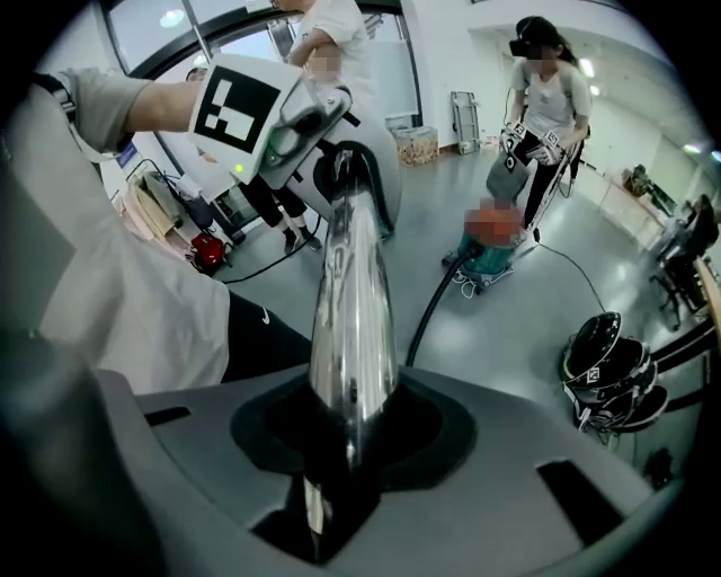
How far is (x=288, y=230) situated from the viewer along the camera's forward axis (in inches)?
61.34

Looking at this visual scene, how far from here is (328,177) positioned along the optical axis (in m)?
0.14

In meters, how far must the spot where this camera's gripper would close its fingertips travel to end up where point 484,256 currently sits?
0.99

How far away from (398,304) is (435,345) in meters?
0.32

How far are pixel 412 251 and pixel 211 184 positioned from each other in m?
2.69

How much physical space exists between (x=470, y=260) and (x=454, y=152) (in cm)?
301.1

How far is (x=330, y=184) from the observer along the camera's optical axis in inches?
5.64

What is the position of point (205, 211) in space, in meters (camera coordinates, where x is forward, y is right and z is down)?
(1.391, -1.613, -0.741)

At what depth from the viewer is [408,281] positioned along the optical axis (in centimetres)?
108.3

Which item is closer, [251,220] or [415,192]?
[415,192]

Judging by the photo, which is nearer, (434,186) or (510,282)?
(510,282)

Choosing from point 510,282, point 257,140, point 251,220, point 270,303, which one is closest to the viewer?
point 257,140

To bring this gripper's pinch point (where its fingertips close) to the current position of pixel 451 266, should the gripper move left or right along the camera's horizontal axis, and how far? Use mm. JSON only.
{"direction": "right", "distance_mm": 565}

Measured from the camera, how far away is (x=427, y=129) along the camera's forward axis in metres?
1.98

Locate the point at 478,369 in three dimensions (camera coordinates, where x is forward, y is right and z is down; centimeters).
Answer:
(68.0, 60.8, 44.2)

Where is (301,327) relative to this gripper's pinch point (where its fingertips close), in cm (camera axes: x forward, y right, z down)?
(93.1, -34.3, 24.9)

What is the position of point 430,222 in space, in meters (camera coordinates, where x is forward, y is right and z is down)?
(1.391, 0.665, -0.513)

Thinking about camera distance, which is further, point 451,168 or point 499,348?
point 451,168

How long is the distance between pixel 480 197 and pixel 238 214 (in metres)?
3.30

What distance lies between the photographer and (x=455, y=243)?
1.18 metres

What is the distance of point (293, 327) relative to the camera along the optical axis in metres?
1.05

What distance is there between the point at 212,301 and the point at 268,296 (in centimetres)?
110.9

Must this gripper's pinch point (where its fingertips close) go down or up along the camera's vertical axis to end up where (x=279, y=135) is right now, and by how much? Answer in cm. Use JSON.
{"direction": "up", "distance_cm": 16.1}

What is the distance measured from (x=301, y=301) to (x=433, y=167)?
8.581 ft

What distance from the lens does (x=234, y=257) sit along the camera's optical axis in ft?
6.20

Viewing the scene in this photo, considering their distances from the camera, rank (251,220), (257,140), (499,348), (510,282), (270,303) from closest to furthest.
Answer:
1. (257,140)
2. (499,348)
3. (510,282)
4. (270,303)
5. (251,220)

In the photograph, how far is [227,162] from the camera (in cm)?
9.7
